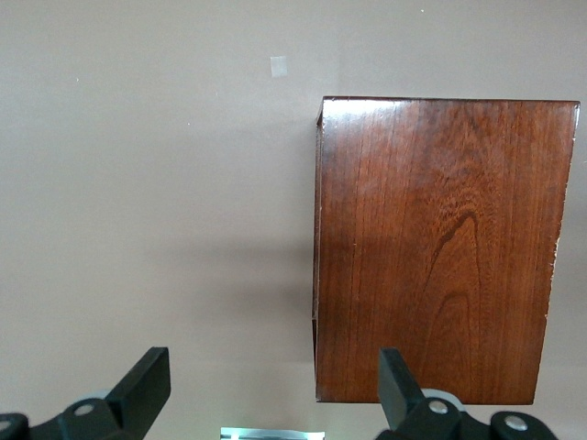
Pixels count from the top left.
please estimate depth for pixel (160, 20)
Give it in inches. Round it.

21 in

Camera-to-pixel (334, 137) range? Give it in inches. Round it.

14 in

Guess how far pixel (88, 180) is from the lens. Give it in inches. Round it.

23 in

